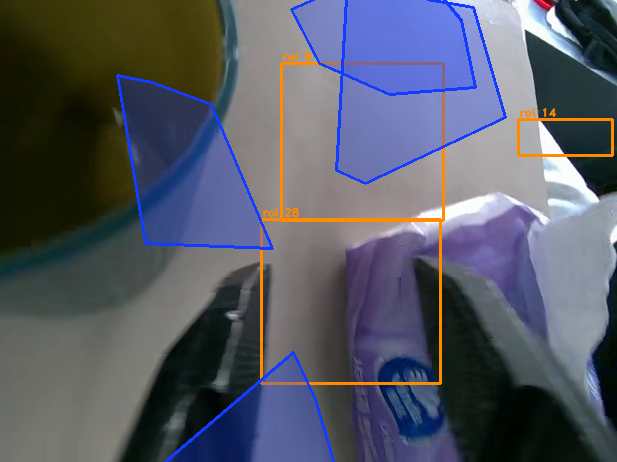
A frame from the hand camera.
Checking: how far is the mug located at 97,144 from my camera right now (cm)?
13.9cm

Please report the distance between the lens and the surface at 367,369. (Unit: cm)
13.3cm

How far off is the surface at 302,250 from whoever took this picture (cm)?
15.6cm

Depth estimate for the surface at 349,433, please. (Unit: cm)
14.2cm

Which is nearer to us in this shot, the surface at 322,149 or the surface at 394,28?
the surface at 322,149

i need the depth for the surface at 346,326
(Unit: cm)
15.2cm

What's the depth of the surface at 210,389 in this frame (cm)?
6.0cm

